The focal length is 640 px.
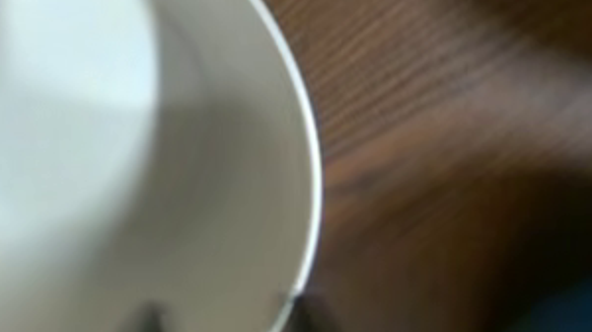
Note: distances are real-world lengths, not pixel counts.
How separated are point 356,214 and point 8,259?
13.2 centimetres

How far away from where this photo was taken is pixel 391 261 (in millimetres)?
241

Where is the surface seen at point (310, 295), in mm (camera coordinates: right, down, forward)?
(4, 48, 248)

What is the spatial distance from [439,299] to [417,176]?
0.049 metres

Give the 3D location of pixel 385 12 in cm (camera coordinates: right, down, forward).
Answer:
(2.8, -4.9, 20.7)

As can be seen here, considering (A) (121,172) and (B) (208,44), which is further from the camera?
(A) (121,172)

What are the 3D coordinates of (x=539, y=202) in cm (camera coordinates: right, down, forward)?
(8.1, 1.1, 23.0)

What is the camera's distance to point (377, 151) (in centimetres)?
22.5

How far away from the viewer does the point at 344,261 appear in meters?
0.242

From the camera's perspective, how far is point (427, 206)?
0.762 feet

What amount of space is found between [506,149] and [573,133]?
2.1 centimetres

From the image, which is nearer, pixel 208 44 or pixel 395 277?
pixel 208 44

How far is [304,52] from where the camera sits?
0.698 ft

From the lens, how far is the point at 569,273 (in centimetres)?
24.0

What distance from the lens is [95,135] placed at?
0.225 metres

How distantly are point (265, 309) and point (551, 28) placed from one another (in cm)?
12.4

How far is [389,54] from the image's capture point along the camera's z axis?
212 millimetres

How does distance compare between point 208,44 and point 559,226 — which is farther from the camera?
point 559,226

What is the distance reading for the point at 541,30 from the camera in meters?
0.208

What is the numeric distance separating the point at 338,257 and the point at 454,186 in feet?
0.159

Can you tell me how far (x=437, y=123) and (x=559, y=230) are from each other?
0.186 ft
